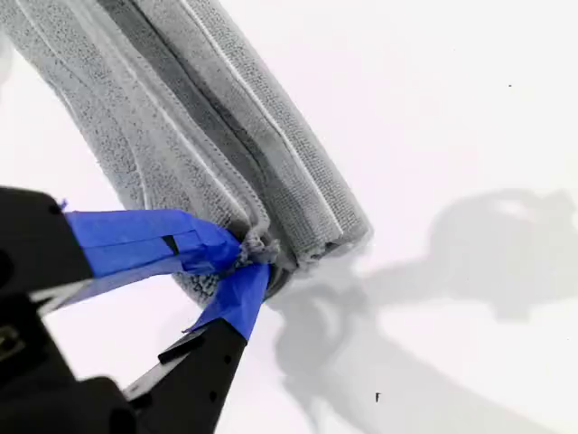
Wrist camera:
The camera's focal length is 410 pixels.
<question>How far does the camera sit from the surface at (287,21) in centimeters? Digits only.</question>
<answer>17.6</answer>
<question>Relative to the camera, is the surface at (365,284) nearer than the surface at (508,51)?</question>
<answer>no</answer>
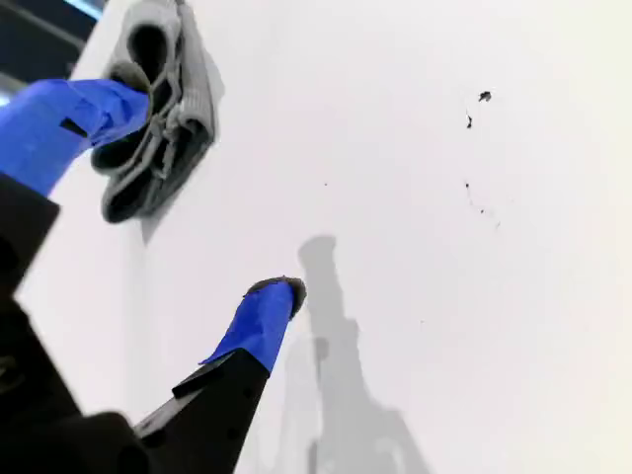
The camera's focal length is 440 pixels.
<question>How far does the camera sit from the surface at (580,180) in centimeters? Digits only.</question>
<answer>10.5</answer>
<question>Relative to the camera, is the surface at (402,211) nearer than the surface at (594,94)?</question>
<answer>no</answer>
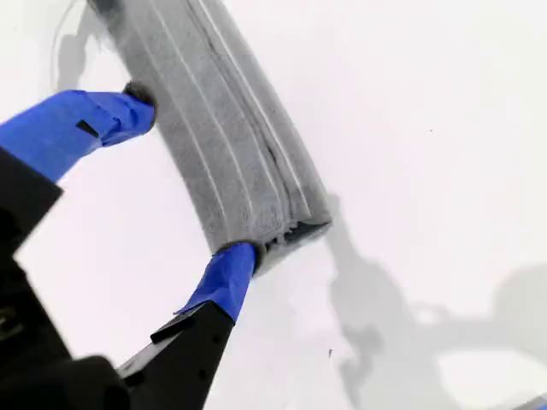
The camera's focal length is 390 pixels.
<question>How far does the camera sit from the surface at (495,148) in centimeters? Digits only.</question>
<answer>19.4</answer>
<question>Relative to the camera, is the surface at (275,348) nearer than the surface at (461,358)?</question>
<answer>no</answer>
